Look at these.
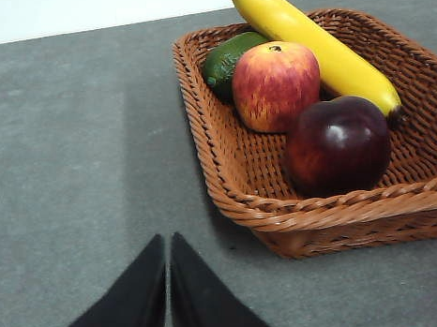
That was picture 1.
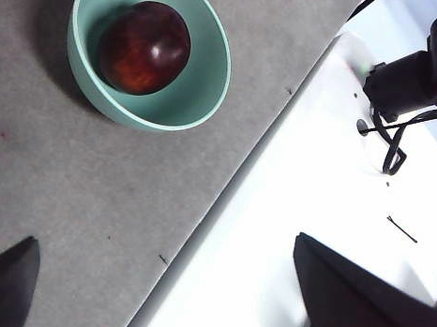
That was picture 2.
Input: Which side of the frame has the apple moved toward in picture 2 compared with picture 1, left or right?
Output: left
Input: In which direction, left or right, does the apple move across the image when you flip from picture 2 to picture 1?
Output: right
